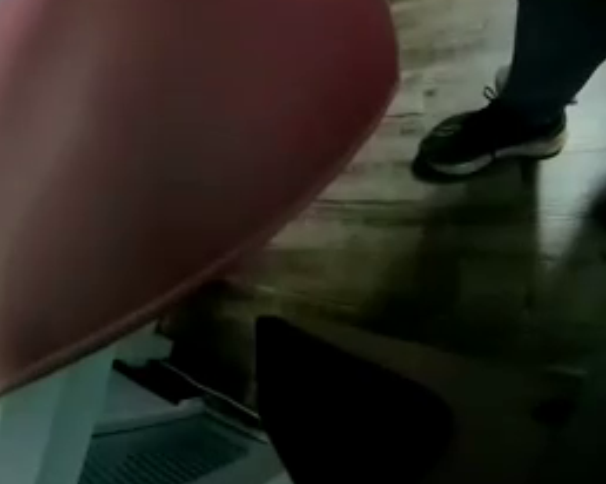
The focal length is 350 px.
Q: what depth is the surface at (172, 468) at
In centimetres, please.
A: Approx. 68.2 centimetres
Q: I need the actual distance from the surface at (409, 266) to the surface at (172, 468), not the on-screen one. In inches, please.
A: Approx. 24.7 inches
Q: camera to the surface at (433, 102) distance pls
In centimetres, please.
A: Approx. 81.7 centimetres
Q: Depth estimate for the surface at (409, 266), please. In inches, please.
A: Approx. 32.3 inches
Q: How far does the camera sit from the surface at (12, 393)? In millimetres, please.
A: Approx. 96 millimetres
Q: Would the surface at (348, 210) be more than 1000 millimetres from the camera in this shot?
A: No
